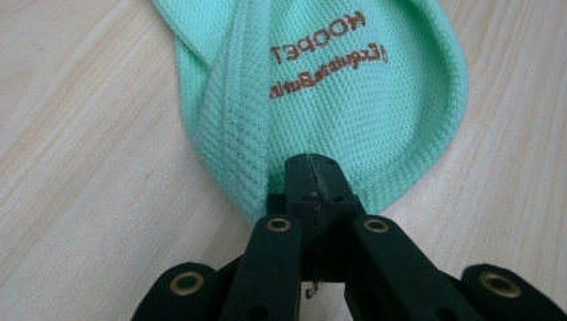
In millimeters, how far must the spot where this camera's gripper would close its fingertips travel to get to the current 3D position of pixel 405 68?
62

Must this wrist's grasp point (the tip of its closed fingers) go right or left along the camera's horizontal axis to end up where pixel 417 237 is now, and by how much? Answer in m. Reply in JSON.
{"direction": "right", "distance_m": 0.044}

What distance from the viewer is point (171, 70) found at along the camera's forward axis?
0.125 metres

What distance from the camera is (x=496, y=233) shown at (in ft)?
0.392

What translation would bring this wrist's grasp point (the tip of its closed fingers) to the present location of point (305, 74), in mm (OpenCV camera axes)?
(-1, -41, 1)

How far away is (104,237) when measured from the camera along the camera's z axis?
0.102 meters

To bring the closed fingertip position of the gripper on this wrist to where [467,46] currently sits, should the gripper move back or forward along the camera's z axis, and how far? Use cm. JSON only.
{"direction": "forward", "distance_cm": 3.5}

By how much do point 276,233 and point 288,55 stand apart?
0.075m

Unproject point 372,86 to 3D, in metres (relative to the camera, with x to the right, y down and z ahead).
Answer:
(0.033, -0.027, 0.106)

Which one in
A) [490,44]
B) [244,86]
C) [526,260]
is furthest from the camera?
[490,44]

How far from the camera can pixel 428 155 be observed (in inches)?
4.24

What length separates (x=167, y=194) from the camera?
10.9 cm

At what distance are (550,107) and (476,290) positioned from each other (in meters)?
0.139

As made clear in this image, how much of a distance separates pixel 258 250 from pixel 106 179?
0.256ft

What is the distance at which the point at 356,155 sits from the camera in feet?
0.330

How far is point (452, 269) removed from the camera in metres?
0.113

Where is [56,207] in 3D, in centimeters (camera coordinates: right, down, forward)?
(-8.1, 1.7, 10.3)

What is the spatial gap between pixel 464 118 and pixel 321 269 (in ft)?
0.350

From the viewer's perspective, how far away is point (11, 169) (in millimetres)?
105

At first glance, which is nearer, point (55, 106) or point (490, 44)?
point (55, 106)

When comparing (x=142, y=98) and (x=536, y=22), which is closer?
(x=142, y=98)

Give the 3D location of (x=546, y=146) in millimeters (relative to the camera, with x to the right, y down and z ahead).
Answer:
(123, -7, 135)

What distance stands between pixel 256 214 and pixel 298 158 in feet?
0.080

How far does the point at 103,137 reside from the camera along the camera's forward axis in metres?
0.113

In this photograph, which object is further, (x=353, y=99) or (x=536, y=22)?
(x=536, y=22)

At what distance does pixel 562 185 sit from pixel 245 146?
144 mm

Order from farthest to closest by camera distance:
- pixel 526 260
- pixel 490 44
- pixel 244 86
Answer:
1. pixel 490 44
2. pixel 526 260
3. pixel 244 86
